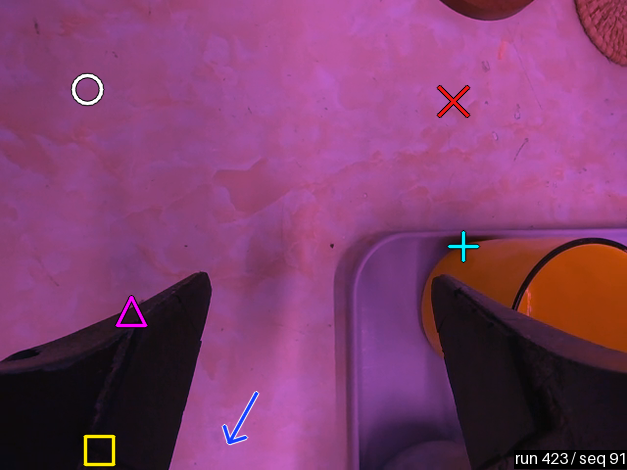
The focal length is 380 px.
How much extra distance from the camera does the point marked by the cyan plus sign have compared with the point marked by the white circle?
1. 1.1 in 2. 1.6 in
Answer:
2
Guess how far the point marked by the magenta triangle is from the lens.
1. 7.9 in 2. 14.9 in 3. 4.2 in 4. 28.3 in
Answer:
3
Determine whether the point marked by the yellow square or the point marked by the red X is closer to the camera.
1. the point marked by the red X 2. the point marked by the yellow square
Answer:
2
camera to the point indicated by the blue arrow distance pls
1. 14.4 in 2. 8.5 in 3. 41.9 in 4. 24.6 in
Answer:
2
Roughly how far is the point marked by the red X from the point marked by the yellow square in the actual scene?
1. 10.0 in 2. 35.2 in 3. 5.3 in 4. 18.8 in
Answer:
1
